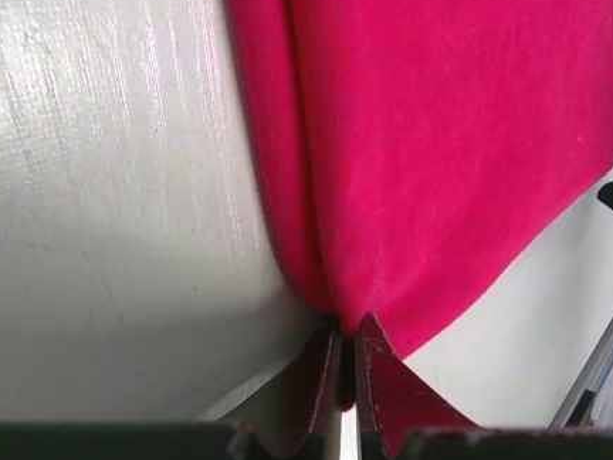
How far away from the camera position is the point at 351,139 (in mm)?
116

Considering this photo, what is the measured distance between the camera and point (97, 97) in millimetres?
83

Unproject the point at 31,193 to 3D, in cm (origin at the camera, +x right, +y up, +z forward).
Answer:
(-3.7, 0.5, 7.9)

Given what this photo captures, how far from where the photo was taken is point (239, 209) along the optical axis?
0.350ft

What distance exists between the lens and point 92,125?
84mm

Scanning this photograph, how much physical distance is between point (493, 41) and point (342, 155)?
0.239ft

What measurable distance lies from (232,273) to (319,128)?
0.033 m

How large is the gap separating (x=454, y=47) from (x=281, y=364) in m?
0.091

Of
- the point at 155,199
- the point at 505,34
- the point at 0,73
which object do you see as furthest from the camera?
the point at 505,34

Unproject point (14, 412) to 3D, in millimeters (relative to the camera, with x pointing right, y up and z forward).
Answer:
(-43, -27, 84)

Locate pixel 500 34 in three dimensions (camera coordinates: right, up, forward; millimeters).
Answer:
(56, 57, 160)

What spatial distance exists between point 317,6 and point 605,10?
0.178m

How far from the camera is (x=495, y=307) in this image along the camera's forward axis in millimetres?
261

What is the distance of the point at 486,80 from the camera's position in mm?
160

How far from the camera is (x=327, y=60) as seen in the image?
106mm

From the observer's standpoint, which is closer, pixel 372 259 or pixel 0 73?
pixel 0 73

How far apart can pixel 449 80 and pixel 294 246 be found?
6.4 centimetres

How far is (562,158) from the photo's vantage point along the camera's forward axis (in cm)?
22.4

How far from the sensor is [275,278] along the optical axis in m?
0.119

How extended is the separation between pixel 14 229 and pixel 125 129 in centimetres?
2.1

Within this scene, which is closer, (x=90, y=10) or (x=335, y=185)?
(x=90, y=10)

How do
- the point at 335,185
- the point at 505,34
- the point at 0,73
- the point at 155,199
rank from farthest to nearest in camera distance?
the point at 505,34
the point at 335,185
the point at 155,199
the point at 0,73

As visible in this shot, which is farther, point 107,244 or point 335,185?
point 335,185
